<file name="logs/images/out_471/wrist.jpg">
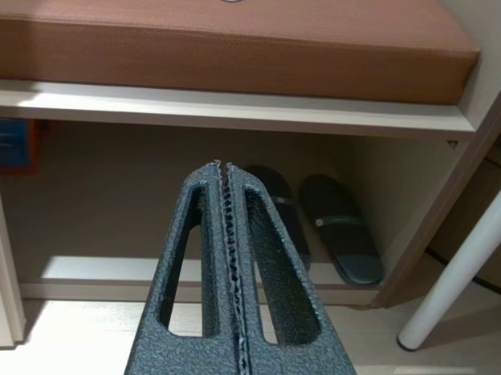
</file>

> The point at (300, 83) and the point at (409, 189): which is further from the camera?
the point at (409, 189)
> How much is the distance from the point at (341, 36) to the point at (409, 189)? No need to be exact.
around 33 centimetres
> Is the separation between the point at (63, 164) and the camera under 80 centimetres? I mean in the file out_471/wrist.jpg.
nope
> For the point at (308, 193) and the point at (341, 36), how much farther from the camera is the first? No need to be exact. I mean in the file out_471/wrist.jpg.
around 39 centimetres
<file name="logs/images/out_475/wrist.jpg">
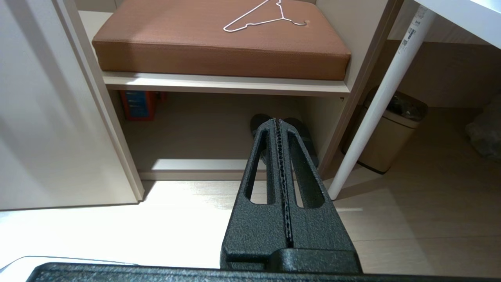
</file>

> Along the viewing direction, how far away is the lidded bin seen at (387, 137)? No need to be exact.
around 96 centimetres
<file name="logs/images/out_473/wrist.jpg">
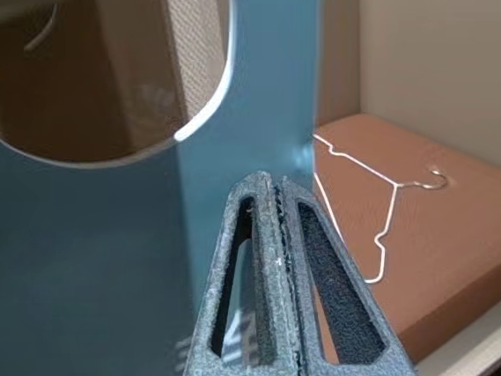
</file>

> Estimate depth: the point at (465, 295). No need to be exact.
around 72 centimetres
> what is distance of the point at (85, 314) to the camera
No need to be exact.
around 14 centimetres
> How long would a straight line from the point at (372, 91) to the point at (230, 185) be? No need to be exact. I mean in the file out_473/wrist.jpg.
around 101 centimetres
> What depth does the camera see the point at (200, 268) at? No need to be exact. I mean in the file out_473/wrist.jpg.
around 14 centimetres
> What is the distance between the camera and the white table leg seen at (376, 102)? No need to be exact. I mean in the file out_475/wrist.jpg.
around 65 centimetres
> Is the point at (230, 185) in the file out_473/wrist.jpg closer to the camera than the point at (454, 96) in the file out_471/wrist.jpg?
yep
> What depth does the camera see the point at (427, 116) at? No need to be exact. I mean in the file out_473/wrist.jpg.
around 102 centimetres
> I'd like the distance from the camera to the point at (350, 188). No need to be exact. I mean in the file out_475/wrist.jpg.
around 101 centimetres
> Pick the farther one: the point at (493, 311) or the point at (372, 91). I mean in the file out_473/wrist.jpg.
the point at (372, 91)
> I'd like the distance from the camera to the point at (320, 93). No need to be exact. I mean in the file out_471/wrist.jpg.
around 75 centimetres
